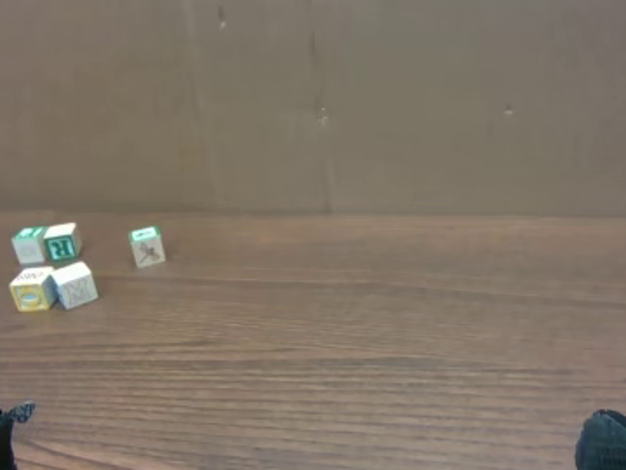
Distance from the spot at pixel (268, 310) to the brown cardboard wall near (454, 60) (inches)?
11.9
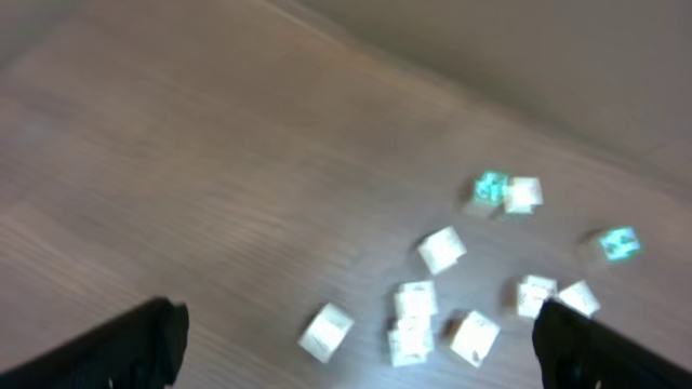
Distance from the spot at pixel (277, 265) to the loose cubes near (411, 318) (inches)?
5.6
